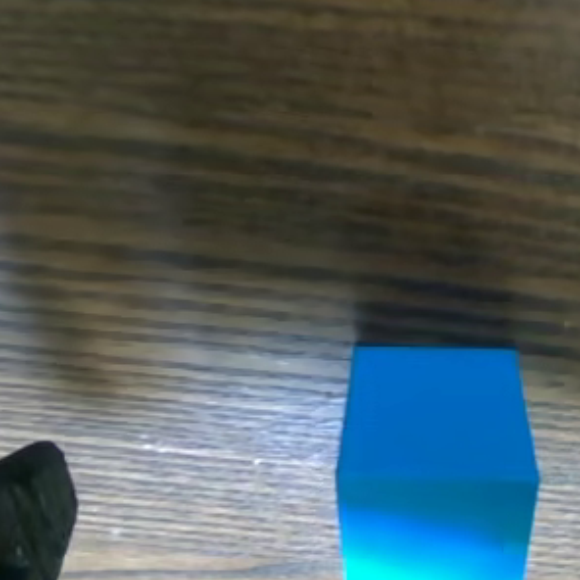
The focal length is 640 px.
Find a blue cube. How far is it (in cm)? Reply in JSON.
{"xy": [437, 477], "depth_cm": 8.0}
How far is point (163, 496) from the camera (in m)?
0.126
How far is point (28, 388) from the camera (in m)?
0.112
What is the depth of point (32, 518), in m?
0.087
